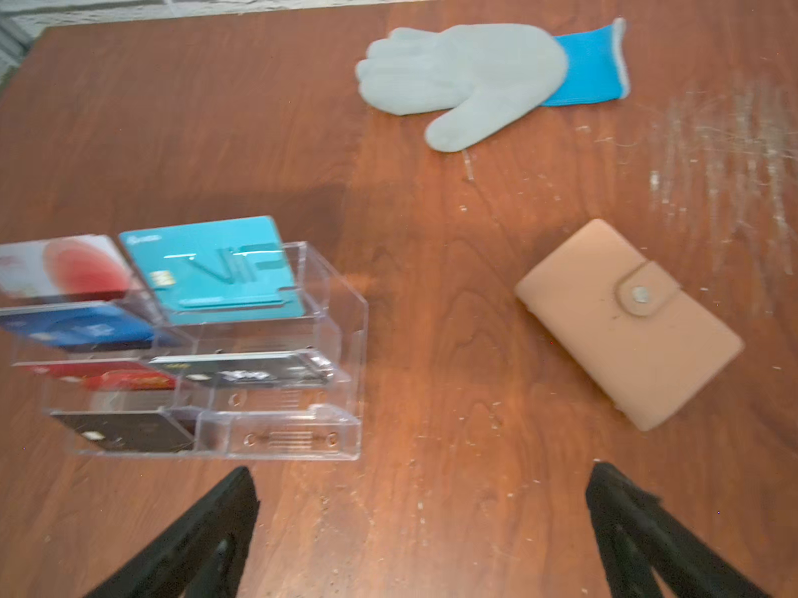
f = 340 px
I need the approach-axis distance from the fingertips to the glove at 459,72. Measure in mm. around 279 mm
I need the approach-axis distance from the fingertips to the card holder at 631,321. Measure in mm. around 108 mm
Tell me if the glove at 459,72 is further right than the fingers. yes
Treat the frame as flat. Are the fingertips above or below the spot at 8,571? above
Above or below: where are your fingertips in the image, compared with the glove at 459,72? below
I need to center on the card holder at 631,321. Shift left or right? right
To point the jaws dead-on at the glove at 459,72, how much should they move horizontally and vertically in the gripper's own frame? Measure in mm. right: 38 mm, up: 115 mm
